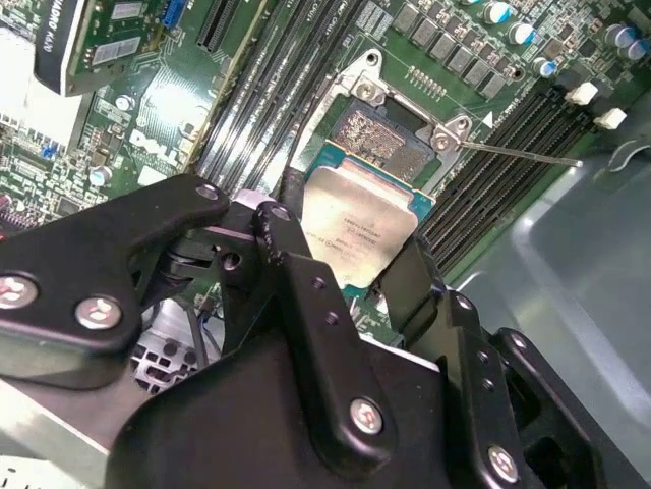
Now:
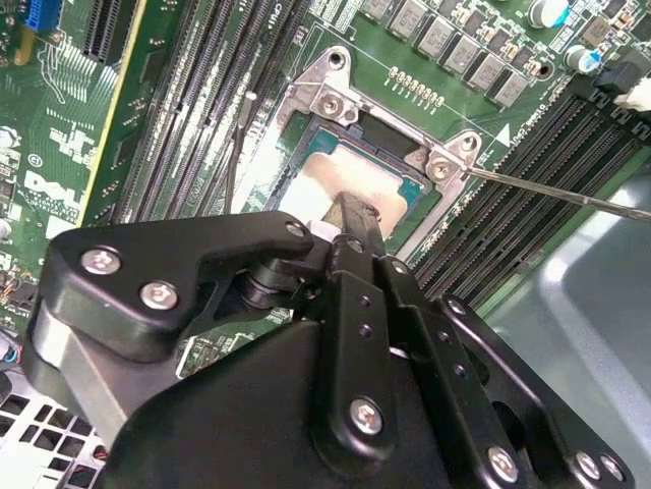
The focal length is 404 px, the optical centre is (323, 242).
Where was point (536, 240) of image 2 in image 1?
[509, 201]
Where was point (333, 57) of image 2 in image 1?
[369, 57]
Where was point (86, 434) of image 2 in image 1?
[140, 357]
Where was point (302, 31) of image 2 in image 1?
[349, 37]
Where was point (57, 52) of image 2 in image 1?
[173, 43]
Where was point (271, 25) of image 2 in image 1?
[328, 32]
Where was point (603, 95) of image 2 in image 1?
[556, 92]
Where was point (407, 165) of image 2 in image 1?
[417, 138]
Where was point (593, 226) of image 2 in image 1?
[554, 191]
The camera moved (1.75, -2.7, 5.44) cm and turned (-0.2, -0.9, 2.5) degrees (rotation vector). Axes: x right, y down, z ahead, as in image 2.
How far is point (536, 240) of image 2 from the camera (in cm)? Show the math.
Same point in image 1: (509, 201)
Lens distortion: small
Corrected for the turn = (509, 201) rotated by (0.2, 0.9, -2.5) degrees = (515, 191)
Disparity in y = 191 − 240 = -49 px
Pixels from centre = 191 − 242 = -51 px
Depth = (focal length × move down − pixels from centre × move ahead) ÷ disparity = (404 × (-2.7) − (-51) × 5.44) ÷ (-49) = (-1090.8 − (-277.44)) ÷ (-49) = -813.36 ÷ (-49) = 16.6 cm
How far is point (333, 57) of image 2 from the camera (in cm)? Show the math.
Same point in image 1: (369, 57)
Lens distortion: small
Corrected for the turn = (369, 57) rotated by (0.2, 0.9, -2.5) degrees = (367, 53)
Disparity in x = 367 − 333 = 34 px
Pixels from centre = 367 − 323 = 44 px
Depth = (focal length × move right − pixels from centre × move ahead) ÷ disparity = (404 × 1.75 − 44 × 5.44) ÷ 34 = (707 − 239.36) ÷ 34 = 467.64 ÷ 34 = 13.8 cm
